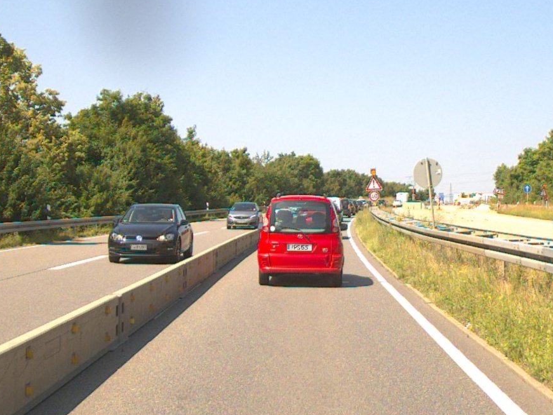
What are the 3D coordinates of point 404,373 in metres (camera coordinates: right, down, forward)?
(1.18, 1.46, 9.42)

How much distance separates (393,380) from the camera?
8.99 metres

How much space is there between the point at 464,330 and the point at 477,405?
15.2ft

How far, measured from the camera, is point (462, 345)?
37.2ft

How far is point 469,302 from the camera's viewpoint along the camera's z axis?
1397 centimetres

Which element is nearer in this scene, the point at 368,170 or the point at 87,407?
the point at 87,407

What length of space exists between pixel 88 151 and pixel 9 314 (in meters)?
56.2

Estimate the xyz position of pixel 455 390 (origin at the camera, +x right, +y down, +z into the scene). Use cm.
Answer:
(151, 147, 859)

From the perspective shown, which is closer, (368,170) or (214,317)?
(214,317)

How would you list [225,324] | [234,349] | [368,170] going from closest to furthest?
[234,349], [225,324], [368,170]

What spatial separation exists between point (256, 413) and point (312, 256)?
1122 cm

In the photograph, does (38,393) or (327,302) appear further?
(327,302)

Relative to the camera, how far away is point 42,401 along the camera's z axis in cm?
779

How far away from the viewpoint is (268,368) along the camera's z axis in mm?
9707

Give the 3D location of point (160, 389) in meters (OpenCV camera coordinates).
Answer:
(-0.97, 1.44, 8.57)

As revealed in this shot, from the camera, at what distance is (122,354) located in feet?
34.4

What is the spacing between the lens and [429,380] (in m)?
8.99

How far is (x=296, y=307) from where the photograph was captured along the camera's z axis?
15298mm

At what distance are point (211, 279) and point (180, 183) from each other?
58.4 metres

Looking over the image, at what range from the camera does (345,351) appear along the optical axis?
1087 cm

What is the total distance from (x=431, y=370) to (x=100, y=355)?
322 centimetres

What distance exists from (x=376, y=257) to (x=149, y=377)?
800 inches

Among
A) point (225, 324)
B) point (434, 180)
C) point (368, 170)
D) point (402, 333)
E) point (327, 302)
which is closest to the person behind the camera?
point (402, 333)
